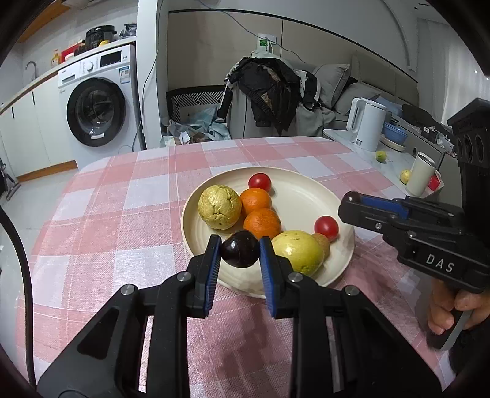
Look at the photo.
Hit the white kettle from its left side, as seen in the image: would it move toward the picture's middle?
No

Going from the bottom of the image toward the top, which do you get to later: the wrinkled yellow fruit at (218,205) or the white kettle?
The white kettle

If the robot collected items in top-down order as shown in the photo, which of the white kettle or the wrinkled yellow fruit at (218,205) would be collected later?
The wrinkled yellow fruit

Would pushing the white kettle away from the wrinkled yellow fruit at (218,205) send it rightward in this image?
Yes

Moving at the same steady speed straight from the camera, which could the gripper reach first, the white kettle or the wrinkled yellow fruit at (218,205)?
The wrinkled yellow fruit

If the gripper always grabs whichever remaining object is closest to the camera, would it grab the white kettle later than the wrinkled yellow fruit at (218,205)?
Yes

